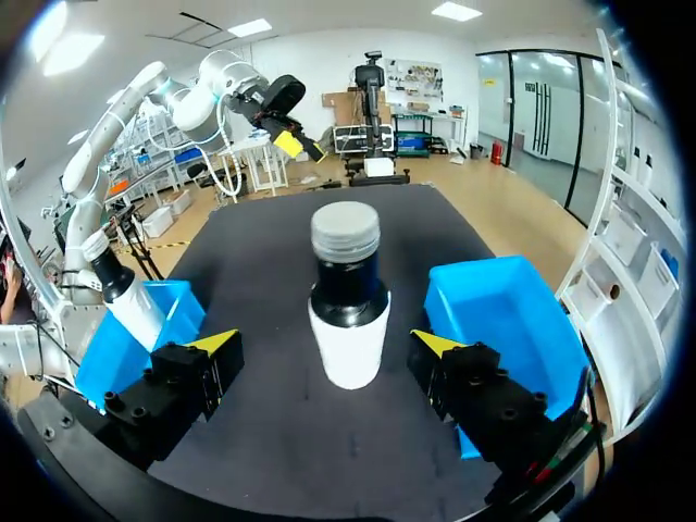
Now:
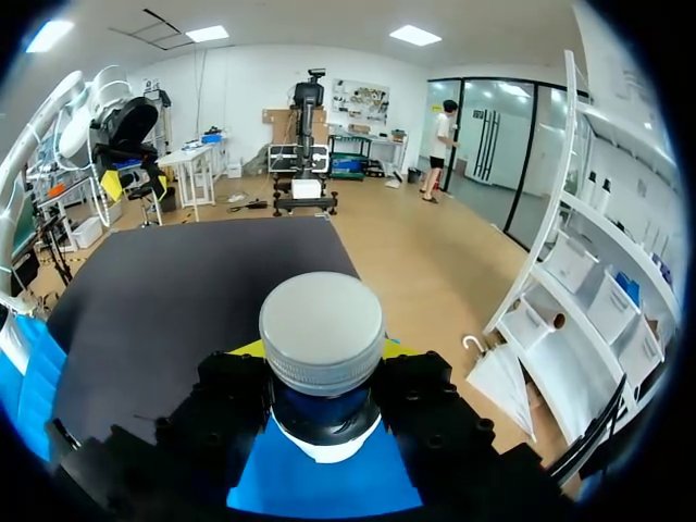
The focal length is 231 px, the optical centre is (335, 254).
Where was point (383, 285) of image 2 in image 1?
hidden
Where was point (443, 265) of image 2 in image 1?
[512, 239]
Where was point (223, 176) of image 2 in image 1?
[291, 160]
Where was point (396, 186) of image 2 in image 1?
[461, 162]
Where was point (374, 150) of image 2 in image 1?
[436, 127]
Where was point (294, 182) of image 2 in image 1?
[366, 161]
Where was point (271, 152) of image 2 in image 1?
[336, 134]
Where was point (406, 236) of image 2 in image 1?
[476, 210]
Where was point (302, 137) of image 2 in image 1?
[370, 117]
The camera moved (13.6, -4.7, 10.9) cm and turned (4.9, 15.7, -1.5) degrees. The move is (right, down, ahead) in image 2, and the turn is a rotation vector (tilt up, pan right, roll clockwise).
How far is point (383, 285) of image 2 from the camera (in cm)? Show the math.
Match in image 1: hidden, so can't triangulate
Estimated depth ≈ 158.9 cm
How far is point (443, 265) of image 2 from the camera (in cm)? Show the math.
Match in image 1: (512, 239)
Lens distortion: too large to triangulate
Estimated depth ≈ 184.0 cm
